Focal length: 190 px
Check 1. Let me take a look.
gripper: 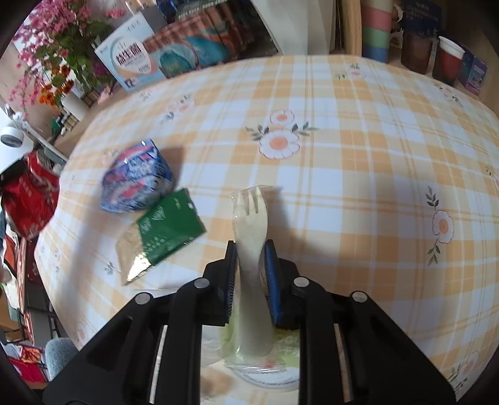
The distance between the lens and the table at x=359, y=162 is 15 centimetres.
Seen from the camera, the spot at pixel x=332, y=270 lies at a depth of 12 centimetres.
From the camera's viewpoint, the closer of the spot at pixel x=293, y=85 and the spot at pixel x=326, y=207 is the spot at pixel x=326, y=207.
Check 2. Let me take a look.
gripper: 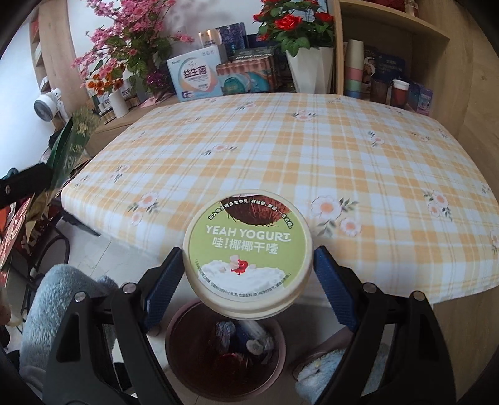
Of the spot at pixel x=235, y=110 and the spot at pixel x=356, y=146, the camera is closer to the spot at pixel x=356, y=146.
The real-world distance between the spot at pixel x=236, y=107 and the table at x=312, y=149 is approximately 31 centimetres.
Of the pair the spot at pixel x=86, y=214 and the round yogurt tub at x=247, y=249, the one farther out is the spot at pixel x=86, y=214.
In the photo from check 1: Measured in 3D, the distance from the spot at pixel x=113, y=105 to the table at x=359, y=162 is 63 centimetres.
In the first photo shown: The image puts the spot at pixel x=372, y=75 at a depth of 19 centimetres.
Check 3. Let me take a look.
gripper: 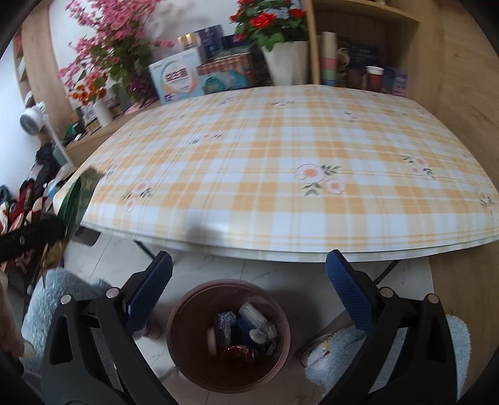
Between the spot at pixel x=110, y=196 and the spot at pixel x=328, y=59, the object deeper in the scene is the spot at pixel x=328, y=59.
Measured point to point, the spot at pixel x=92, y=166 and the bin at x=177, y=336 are 52 centimetres apart.
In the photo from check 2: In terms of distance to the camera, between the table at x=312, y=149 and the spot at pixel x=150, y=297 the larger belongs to the table at x=312, y=149.
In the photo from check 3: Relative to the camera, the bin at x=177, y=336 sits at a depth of 32 centimetres.
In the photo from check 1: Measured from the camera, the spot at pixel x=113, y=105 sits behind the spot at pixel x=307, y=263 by 29 centimetres.
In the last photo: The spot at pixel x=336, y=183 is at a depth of 22 centimetres.
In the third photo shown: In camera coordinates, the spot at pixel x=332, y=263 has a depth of 10 centimetres.
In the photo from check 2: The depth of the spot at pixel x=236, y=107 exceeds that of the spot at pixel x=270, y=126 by 12 centimetres.
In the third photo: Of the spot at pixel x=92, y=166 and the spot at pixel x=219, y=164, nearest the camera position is the spot at pixel x=219, y=164.
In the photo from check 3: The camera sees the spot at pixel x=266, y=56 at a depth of 54 centimetres.
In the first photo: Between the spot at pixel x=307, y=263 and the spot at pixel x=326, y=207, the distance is 4 centimetres.
